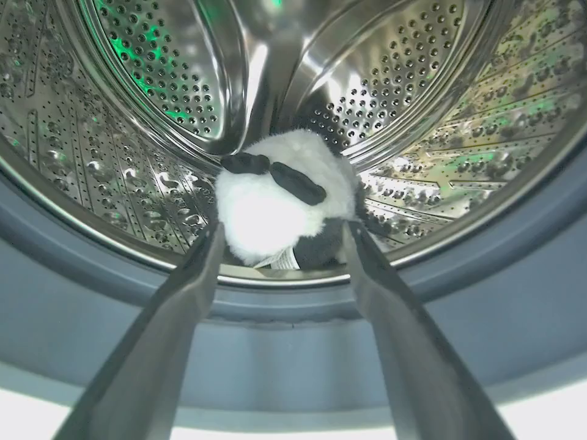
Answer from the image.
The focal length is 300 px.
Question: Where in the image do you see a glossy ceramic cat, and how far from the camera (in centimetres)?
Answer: Can't see any glossy ceramic cat.

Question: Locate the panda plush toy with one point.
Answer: <280, 195>

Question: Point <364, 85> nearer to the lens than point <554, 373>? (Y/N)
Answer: N.

